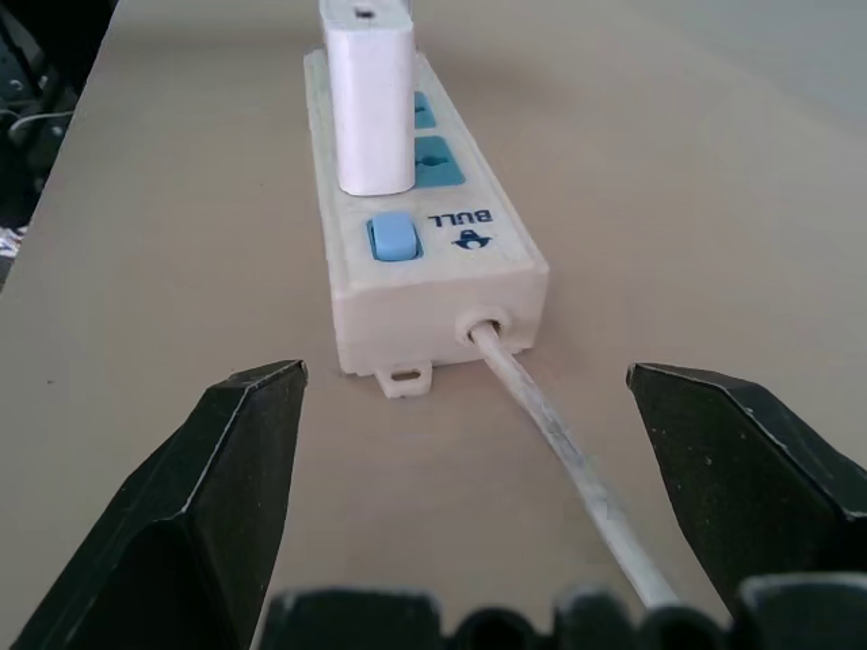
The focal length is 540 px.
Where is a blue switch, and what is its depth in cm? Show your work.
Location: (389, 237)
Edge pixels: (370, 242), (417, 231)
Size in the image = sqrt((417 - 370)**2 + (242 - 231)**2) = 48 px
Real size ~ 1.3 cm
Depth = focal length * real size / size in the image = 540 * 1.3 / 48 = 14.6 cm
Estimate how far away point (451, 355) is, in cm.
16.1
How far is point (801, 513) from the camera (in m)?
0.06
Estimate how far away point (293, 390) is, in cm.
9.4
